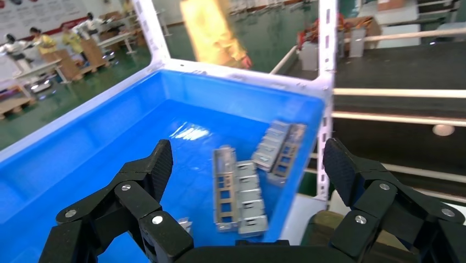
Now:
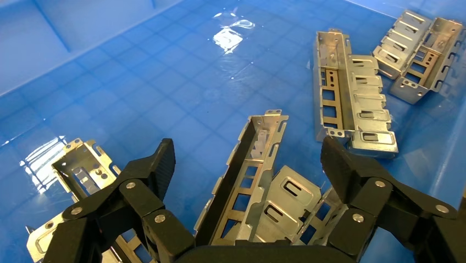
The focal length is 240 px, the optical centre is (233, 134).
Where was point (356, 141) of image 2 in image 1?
[242, 227]
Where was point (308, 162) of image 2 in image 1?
hidden
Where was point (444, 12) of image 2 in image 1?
[295, 118]
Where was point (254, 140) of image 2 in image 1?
hidden
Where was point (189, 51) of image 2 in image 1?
hidden
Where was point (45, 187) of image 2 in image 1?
out of view
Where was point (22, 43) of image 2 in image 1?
out of view
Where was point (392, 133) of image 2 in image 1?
[266, 216]
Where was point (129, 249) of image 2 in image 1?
out of view
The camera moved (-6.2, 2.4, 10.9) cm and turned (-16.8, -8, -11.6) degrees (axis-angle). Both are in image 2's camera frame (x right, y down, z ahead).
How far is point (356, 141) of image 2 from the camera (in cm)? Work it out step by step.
Match in image 1: (242, 227)
Lens distortion: small
Corrected for the turn = (242, 227) rotated by (16.8, 8, 11.6) degrees = (263, 156)
Disparity in x = 263 - 356 = -93 px
Pixels from centre = 263 - 233 = 30 px
Depth = (focal length * move right - pixels from centre * move ahead) / disparity = (240 * (-6.2) - 30 * 10.9) / (-93) = (-1488 - 327) / (-93) = -1815 / (-93) = 19.5 cm
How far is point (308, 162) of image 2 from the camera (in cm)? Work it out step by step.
Match in image 1: hidden, so can't triangulate
Depth ≈ 19.7 cm
